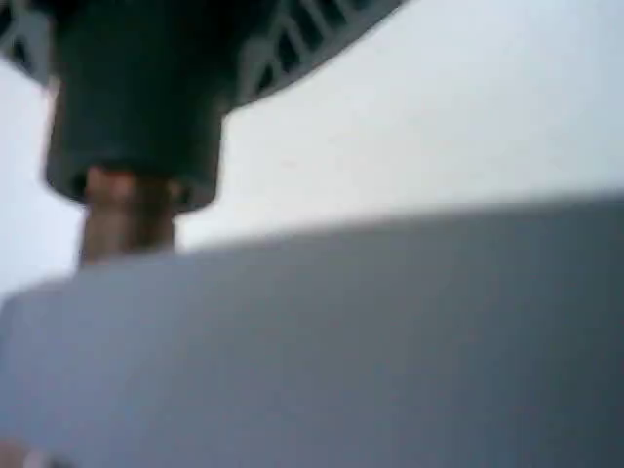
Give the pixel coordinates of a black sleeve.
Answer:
(137,107)

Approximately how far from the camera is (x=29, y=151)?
0.35 m

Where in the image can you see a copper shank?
[125,213]
